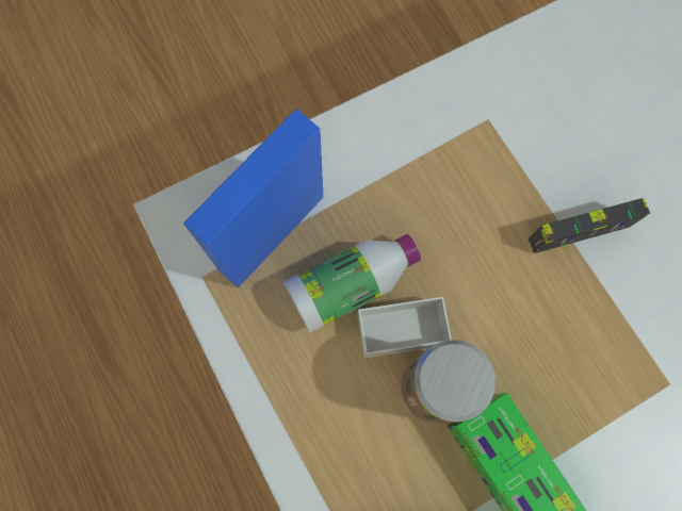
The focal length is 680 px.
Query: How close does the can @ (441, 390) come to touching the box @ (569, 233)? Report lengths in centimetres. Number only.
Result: 14.0
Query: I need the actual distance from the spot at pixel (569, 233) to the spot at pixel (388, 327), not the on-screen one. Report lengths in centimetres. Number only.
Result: 19.8
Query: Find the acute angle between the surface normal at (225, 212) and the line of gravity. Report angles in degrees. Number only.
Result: 0
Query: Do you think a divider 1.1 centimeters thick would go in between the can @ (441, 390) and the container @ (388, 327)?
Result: no
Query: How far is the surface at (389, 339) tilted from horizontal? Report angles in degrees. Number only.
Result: 0
